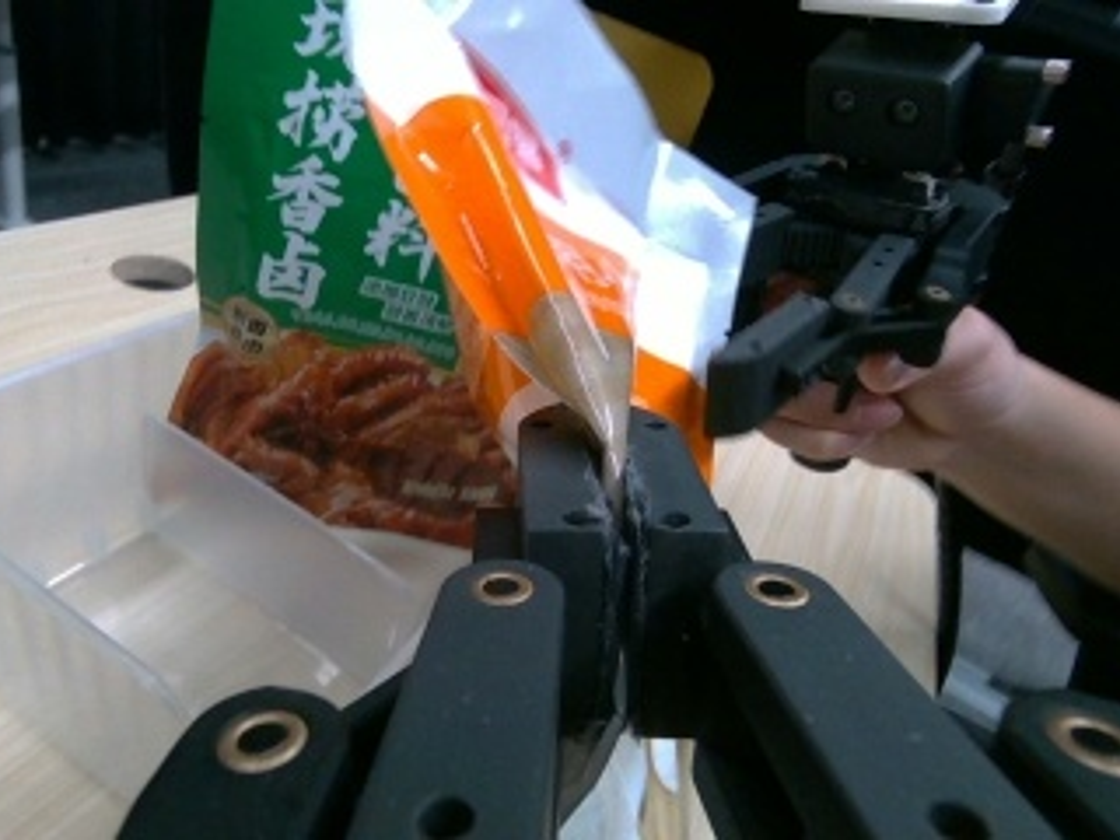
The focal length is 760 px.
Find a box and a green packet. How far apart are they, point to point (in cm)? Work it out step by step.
Box: at (152, 589), depth ≈ 29.7 cm
Green packet: at (320, 393), depth ≈ 28.7 cm
Gap in the image plane ≈ 10.3 cm
Depth gap = 29.7 − 28.7 = 1.0 cm
Distance = √(gap in the image plane² + depth gap²) = √(10.3² + 1.0²) = 10.3 cm
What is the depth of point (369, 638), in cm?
27.9
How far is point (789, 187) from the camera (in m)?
0.247
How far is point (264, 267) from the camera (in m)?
0.258
